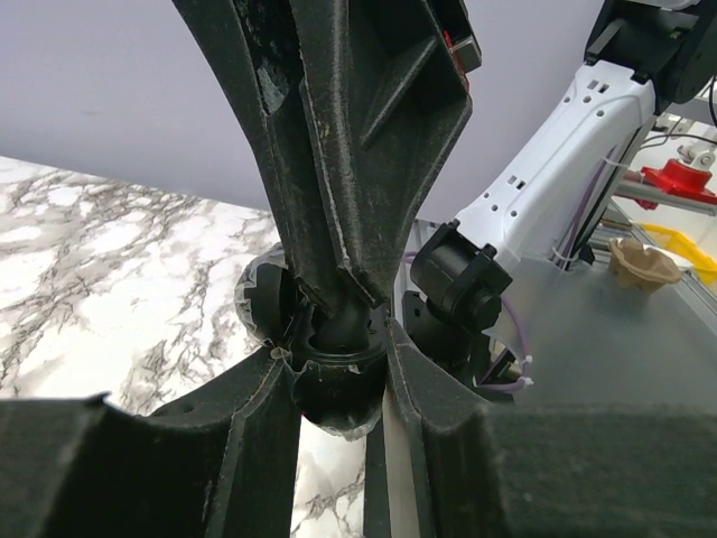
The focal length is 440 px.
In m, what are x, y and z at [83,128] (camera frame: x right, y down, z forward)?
(-0.422, -0.222, 0.659)

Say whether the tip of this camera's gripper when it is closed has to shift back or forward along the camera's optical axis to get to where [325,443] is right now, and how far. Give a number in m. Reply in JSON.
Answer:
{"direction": "forward", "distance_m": 0.230}

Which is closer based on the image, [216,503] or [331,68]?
[216,503]

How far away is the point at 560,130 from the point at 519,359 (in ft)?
0.862

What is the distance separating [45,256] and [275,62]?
0.511 metres

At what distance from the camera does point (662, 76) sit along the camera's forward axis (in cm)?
35.8

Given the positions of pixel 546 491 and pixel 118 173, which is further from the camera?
pixel 118 173

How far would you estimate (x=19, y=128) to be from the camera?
66.2 centimetres

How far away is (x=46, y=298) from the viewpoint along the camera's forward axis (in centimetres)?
44.1

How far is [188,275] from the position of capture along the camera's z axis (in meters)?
0.518

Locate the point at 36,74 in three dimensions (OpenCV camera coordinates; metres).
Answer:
(-0.463, -0.285, 0.619)

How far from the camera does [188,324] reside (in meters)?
0.455

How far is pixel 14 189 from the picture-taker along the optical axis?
1.899ft

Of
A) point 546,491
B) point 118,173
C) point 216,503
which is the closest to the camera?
point 546,491

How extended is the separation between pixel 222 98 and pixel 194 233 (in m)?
0.204

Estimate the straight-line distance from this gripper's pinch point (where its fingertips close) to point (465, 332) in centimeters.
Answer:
31.3

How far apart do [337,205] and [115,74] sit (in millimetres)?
676

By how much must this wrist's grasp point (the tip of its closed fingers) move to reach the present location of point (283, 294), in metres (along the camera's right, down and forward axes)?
(-0.012, -0.014, -0.043)

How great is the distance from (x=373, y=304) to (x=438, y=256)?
320 millimetres

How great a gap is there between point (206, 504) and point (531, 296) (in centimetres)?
63.8

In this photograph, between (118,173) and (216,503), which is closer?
(216,503)

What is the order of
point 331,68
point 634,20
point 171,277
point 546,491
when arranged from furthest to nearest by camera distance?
point 171,277 → point 634,20 → point 331,68 → point 546,491

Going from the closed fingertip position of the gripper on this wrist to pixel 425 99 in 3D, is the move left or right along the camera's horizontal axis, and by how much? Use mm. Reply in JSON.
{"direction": "right", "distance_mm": 26}

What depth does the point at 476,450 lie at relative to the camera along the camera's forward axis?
0.037m

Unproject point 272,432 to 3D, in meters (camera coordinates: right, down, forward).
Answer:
(-0.018, 0.033, 0.091)

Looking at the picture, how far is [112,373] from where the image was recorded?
0.388 metres

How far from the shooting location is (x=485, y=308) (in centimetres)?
39.7
